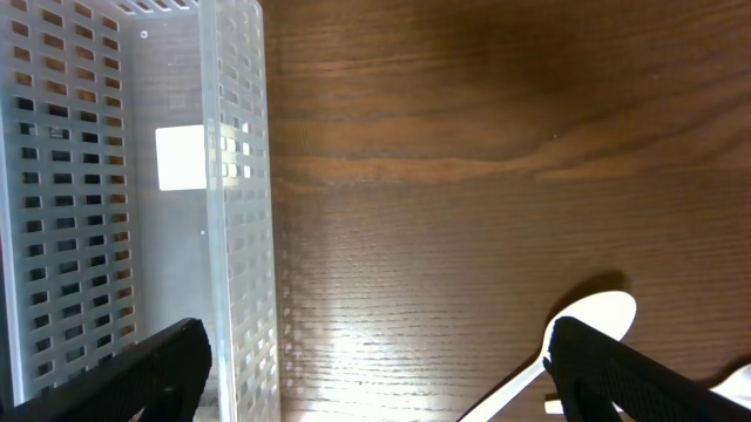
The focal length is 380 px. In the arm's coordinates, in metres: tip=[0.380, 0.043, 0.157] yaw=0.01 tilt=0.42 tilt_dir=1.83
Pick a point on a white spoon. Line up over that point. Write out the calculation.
White spoon: pixel (606, 310)
Where the gripper would land: (400, 255)
Error right in the picture: about 0.130 m
Error up in the picture: about -0.030 m
Picture right, in the arm's axes = (cos(yaw), sin(yaw)) = (cos(0.01), sin(0.01)) = (1.000, 0.010)
Picture up, in the arm's axes = (-sin(yaw), cos(yaw)) = (-0.010, 1.000)
Move = error right * picture right + error up * picture up = 0.130 * (1.000, 0.010) + (-0.030) * (-0.010, 1.000) = (0.130, -0.029) m
Goal = tip + move = (0.380, 0.043) + (0.130, -0.029) = (0.510, 0.014) m
Distance to move = sqrt(0.130^2 + (-0.029)^2) = 0.133 m
Lined up before the move (within 0.02 m)? 0.133 >= 0.02, so no
